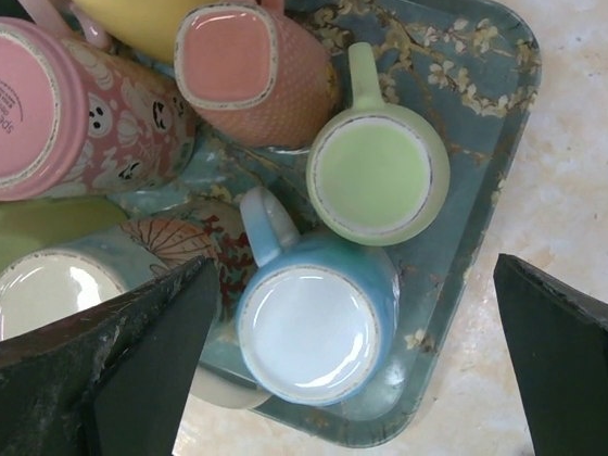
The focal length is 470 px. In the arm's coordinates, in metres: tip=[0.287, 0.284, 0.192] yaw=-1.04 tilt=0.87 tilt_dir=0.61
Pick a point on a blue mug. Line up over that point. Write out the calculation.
Blue mug: pixel (317, 314)
Where the gripper would land: (370, 242)
Gap right in the image ≈ -0.028 m
Gap up in the image ≈ -0.037 m
Image right, in the arm's axes = (cos(yaw), sin(yaw)) = (cos(-1.04), sin(-1.04)) = (0.506, -0.862)
Image up, in the arm's axes = (-sin(yaw), cos(yaw)) = (0.862, 0.506)
Move = gap right × image right + gap up × image up = -0.028 × (0.506, -0.862) + (-0.037) × (0.862, 0.506) = (-0.046, 0.005) m
Goal = tip + move = (0.287, 0.284) + (-0.046, 0.005) = (0.241, 0.289) m
Length of the move = √((-0.046)² + 0.005²) = 0.046 m
Already lined up (within 0.02 m)? 0.046 ≥ 0.02, so no
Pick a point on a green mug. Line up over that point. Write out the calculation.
Green mug: pixel (378, 167)
Where the gripper would land: (370, 242)
Gap right in the image ≈ 0.003 m
Gap up in the image ≈ 0.034 m
Image right, in the arm's axes = (cos(yaw), sin(yaw)) = (cos(-1.04), sin(-1.04)) = (0.506, -0.862)
Image up, in the arm's axes = (-sin(yaw), cos(yaw)) = (0.862, 0.506)
Move = gap right × image right + gap up × image up = 0.003 × (0.506, -0.862) + 0.034 × (0.862, 0.506) = (0.031, 0.015) m
Goal = tip + move = (0.287, 0.284) + (0.031, 0.015) = (0.318, 0.299) m
Length of the move = √(0.031² + 0.015²) = 0.034 m
Already lined up (within 0.02 m)? 0.034 ≥ 0.02, so no
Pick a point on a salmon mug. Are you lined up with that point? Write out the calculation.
Salmon mug: pixel (256, 78)
Where the gripper would land: (370, 242)
Gap right in the image ≈ -0.052 m
Gap up in the image ≈ 0.075 m
Image right, in the arm's axes = (cos(yaw), sin(yaw)) = (cos(-1.04), sin(-1.04)) = (0.506, -0.862)
Image up, in the arm's axes = (-sin(yaw), cos(yaw)) = (0.862, 0.506)
Move = gap right × image right + gap up × image up = -0.052 × (0.506, -0.862) + 0.075 × (0.862, 0.506) = (0.038, 0.083) m
Goal = tip + move = (0.287, 0.284) + (0.038, 0.083) = (0.325, 0.367) m
Length of the move = √(0.038² + 0.083²) = 0.091 m
Lined up (within 0.02 m)? 0.091 ≥ 0.02, so no
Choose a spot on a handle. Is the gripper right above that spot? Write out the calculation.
Handle: pixel (273, 232)
Where the gripper would land: (370, 242)
Gap right in the image ≈ -0.055 m
Gap up in the image ≈ 0.001 m
Image right, in the arm's axes = (cos(yaw), sin(yaw)) = (cos(-1.04), sin(-1.04)) = (0.506, -0.862)
Image up, in the arm's axes = (-sin(yaw), cos(yaw)) = (0.862, 0.506)
Move = gap right × image right + gap up × image up = -0.055 × (0.506, -0.862) + 0.001 × (0.862, 0.506) = (-0.027, 0.048) m
Goal = tip + move = (0.287, 0.284) + (-0.027, 0.048) = (0.260, 0.332) m
Length of the move = √((-0.027)² + 0.048²) = 0.055 m
Lined up (within 0.02 m)? 0.055 ≥ 0.02, so no
